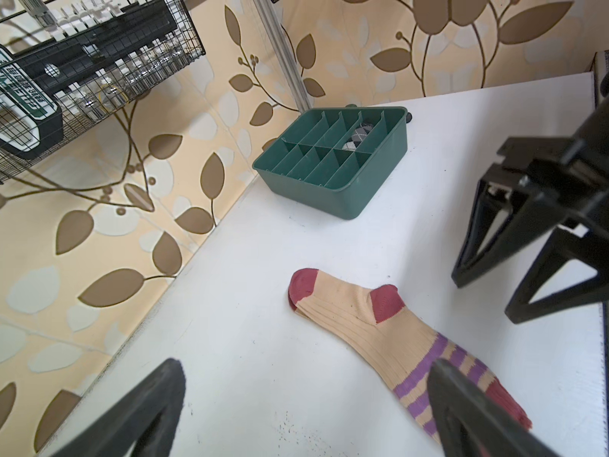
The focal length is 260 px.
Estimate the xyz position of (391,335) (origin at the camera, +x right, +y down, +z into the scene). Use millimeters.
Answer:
(112, 129, 328)

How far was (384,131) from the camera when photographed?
539mm

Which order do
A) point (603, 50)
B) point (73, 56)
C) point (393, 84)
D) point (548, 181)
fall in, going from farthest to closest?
point (393, 84) > point (603, 50) > point (73, 56) > point (548, 181)

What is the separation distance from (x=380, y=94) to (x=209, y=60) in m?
0.488

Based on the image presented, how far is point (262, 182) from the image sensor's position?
72.9 cm

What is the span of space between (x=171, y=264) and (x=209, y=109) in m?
0.384

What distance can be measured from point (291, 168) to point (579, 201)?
53.4 cm

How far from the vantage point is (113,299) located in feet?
1.819

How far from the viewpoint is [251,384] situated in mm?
374

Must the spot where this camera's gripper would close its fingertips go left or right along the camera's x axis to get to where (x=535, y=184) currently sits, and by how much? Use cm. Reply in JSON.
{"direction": "right", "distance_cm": 13.7}

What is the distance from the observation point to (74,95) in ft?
1.164

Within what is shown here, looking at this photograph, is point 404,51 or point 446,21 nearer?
point 446,21

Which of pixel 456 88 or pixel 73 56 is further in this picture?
pixel 456 88

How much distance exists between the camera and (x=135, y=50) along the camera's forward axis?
39.7cm

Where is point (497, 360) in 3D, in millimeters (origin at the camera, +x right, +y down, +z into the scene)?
(210, 134, 274)

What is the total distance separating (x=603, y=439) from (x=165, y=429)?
1.131 feet

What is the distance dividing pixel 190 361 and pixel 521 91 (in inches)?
31.55

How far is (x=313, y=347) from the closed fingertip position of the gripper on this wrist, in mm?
297

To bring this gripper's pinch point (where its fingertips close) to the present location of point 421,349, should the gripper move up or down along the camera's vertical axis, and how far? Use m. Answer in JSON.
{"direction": "down", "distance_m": 0.086}

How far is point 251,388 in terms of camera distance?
1.217 ft

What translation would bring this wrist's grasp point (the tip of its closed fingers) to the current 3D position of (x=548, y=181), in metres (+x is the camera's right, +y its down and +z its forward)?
(0.143, -0.076, 0.053)

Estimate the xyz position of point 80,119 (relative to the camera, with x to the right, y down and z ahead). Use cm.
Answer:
(-31.6, -14.4, 36.4)

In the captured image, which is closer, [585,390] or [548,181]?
[548,181]

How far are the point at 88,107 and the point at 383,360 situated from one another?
20.37 inches

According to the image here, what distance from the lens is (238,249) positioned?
58.6 cm

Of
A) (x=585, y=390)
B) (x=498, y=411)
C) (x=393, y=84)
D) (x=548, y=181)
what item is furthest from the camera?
(x=393, y=84)

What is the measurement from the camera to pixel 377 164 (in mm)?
472
